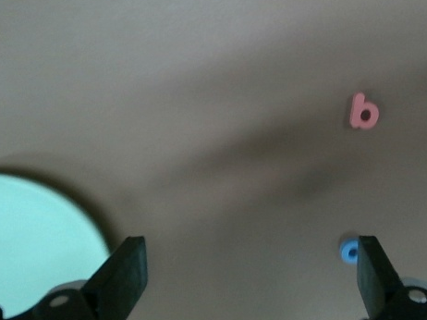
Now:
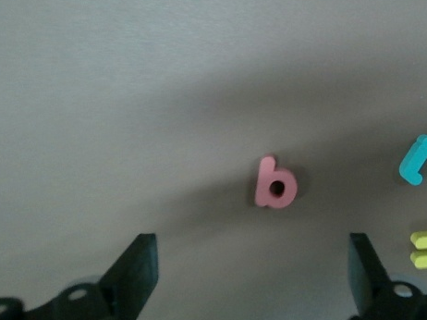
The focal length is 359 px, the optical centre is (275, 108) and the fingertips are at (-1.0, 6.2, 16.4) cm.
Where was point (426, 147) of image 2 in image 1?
out of view
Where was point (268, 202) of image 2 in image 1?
[360, 124]
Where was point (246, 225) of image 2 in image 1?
[343, 142]
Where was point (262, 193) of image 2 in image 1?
[355, 119]
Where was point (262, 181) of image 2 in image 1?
[355, 110]
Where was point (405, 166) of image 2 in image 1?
out of view
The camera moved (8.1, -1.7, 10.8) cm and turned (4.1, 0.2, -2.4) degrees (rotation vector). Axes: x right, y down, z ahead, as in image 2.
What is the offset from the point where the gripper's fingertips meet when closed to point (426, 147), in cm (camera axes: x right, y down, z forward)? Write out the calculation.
Match in image 1: out of view, so can't triangulate
Depth ≈ 22.8 cm
Right of the camera = (x - centre x) × depth / focal length = (426 - 275) × 22.8 / 359 = 9.6 cm
Down from the camera = (y - centre y) × depth / focal length = (147 - 108) × 22.8 / 359 = 2.5 cm
From the fingertips = (right, down, depth) - fingertips = (9.6, 2.5, 22.8) - (-1.0, 6.2, 16.4) = (10.6, -3.7, 6.4) cm
Between the fingers? no
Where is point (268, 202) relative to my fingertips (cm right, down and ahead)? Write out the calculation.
Match in image 1: (360, 124)
Lens distortion: small
With the camera's turn undone = (360, 124) rotated by (-4.1, -0.2, 2.4) degrees = (358, 153)
Parallax in x = 358 - 268 = 90 px
Pixels from centre = 358 - 275 = 83 px
Depth = (focal length × move right - pixels from centre × move ahead) / parallax = (359 × 8.1 - 83 × 10.8) / 90 = (2907.9 - 896.4) / 90 = 2011.5 / 90 = 22.4 cm
Right of the camera = (x - centre x) × depth / focal length = (268 - 275) × 22.4 / 359 = -0.4 cm
Down from the camera = (y - centre y) × depth / focal length = (202 - 108) × 22.4 / 359 = 5.9 cm
From the fingertips = (right, down, depth) - fingertips = (-0.4, 5.9, 22.4) - (-1.0, 6.2, 16.4) = (0.6, -0.3, 6.0) cm
Between the fingers? no
